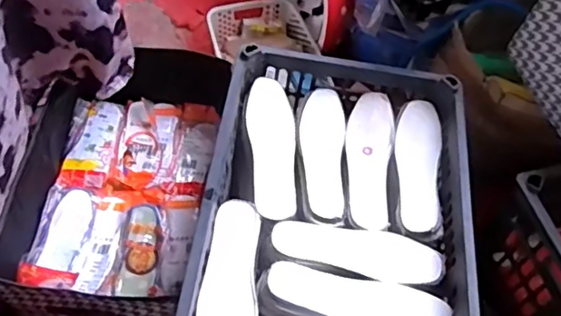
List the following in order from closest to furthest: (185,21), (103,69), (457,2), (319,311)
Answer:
(319,311) → (103,69) → (457,2) → (185,21)

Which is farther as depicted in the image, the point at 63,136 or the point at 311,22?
the point at 311,22

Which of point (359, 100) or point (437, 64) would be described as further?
point (437, 64)

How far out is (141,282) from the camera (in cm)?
87.0

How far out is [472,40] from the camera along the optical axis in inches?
39.59

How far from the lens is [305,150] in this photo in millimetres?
847

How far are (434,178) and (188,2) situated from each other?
2.464 ft

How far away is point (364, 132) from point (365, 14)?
11.97 inches

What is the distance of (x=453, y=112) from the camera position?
848 millimetres

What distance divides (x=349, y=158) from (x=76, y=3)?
0.430m

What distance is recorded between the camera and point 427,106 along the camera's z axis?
0.883 meters

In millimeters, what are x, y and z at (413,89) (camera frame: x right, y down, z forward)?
(208, -107, 886)

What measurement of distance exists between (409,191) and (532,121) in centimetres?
25.9

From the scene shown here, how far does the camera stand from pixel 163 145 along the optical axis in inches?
40.05

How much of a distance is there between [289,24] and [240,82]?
395mm

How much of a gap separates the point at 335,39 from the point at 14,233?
0.679 meters

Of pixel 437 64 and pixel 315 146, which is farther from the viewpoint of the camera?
pixel 437 64

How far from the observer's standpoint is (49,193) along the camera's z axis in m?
0.909

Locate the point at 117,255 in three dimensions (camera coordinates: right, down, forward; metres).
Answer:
(-0.256, 0.153, 0.887)

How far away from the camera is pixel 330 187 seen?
0.819 meters

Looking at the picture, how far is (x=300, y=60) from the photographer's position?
88.3 centimetres

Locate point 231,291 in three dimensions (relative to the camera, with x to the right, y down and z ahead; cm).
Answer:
(-6.2, 16.9, 71.2)

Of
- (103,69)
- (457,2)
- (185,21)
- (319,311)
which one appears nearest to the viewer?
(319,311)
